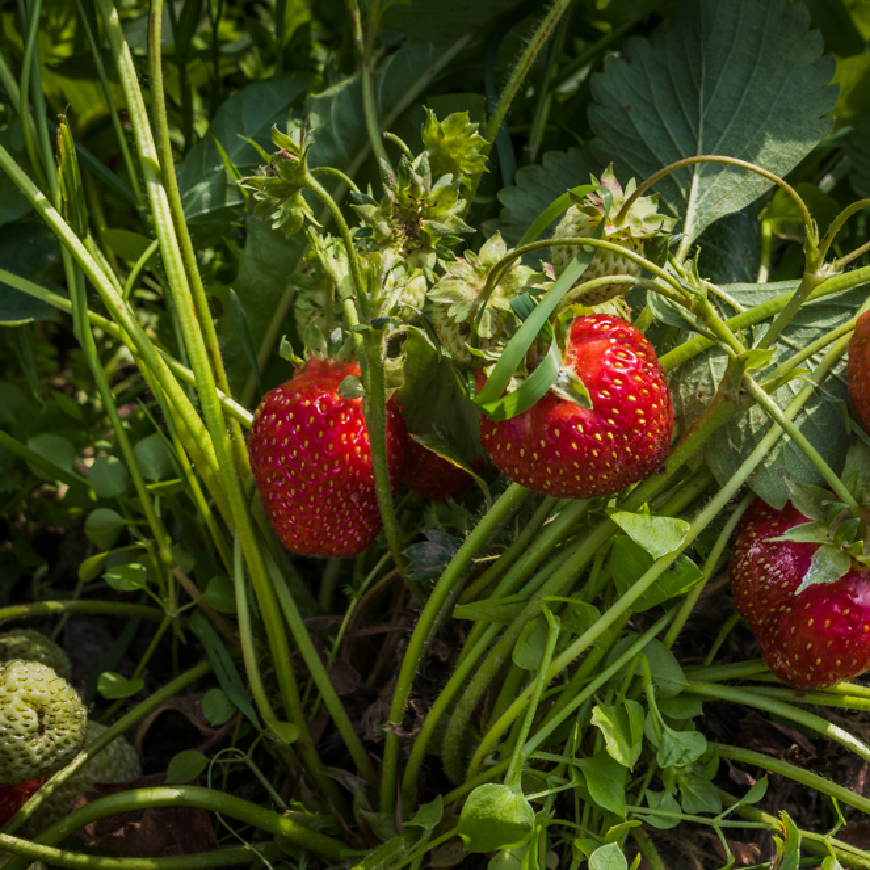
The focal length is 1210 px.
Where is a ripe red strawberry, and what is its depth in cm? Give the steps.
Location: (597, 431)
Edges: (525, 486), (654, 349)
Size in pixels = √((654 − 525)² + (486 − 349)²) = 188 px
Actual size ≈ 3.5 cm
Distance from the camera = focal length × actual size / size in pixels = 1210 × 3.5 / 188 = 22.5 cm
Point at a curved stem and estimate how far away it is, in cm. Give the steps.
Location: (425, 630)
Edges: (381, 811), (515, 483)
Size in pixels = √((515 − 381)² + (811 − 483)²) = 354 px
Actual size ≈ 7.1 cm
Distance from the camera = focal length × actual size / size in pixels = 1210 × 7.1 / 354 = 24.3 cm
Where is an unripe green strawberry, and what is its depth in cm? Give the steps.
Location: (87, 777)
Edges: (24, 832), (129, 743)
Size in pixels = √((129 − 24)² + (832 − 743)²) = 138 px
Actual size ≈ 3.0 cm
Distance from the camera = focal length × actual size / size in pixels = 1210 × 3.0 / 138 = 26.3 cm
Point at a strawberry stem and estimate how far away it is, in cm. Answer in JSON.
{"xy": [832, 735], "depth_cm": 24.7}
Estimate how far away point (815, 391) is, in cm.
25.3
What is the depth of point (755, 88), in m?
0.289
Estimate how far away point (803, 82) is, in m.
0.286
